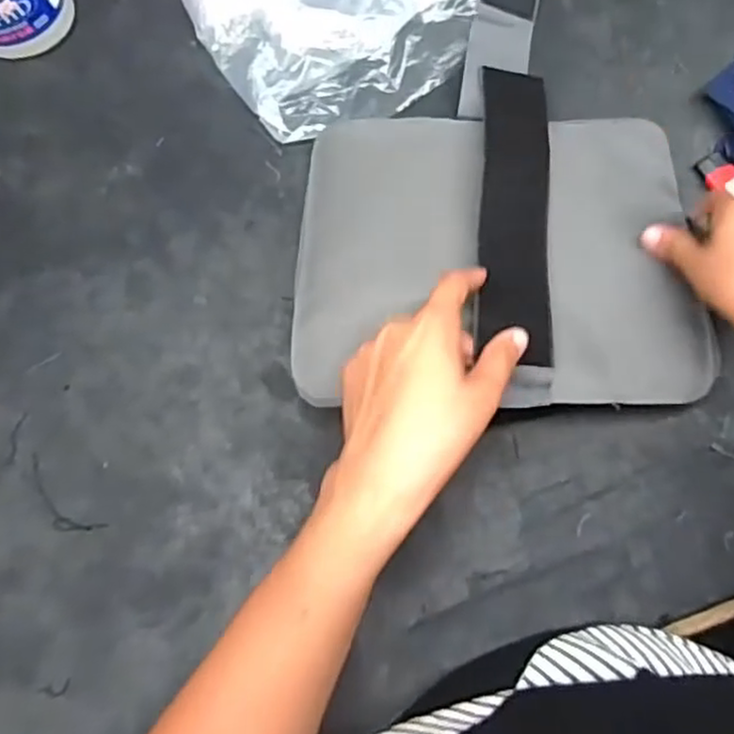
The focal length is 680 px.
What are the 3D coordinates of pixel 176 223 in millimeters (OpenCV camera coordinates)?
(-135, -110, 512)

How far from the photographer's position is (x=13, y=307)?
0.516 m

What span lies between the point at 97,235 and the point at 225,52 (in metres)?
0.165

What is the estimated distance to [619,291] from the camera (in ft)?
1.405

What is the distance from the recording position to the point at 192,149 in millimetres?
520

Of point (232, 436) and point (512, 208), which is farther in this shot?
point (232, 436)

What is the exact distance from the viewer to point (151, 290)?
0.503 m

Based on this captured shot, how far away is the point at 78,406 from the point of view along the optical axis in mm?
494

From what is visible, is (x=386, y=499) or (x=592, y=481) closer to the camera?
(x=386, y=499)

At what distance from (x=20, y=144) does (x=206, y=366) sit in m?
0.233

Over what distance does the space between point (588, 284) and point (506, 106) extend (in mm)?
142

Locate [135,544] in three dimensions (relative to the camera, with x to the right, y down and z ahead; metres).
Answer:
(-0.137, 0.101, 0.478)

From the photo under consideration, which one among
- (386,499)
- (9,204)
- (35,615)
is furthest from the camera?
(9,204)

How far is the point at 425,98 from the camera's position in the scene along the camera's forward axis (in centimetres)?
49.8

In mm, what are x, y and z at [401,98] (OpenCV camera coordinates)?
(28, -211, 503)

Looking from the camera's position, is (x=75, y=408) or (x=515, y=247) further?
(x=75, y=408)

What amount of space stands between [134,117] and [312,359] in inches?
10.18

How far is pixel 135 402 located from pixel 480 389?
25.4 centimetres

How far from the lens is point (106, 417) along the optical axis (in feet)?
1.606

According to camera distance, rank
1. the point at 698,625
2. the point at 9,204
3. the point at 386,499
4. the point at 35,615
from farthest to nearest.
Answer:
the point at 9,204 → the point at 35,615 → the point at 698,625 → the point at 386,499

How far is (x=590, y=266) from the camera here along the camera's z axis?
0.433 metres

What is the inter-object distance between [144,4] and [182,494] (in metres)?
0.386

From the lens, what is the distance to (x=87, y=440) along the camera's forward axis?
48.9 centimetres
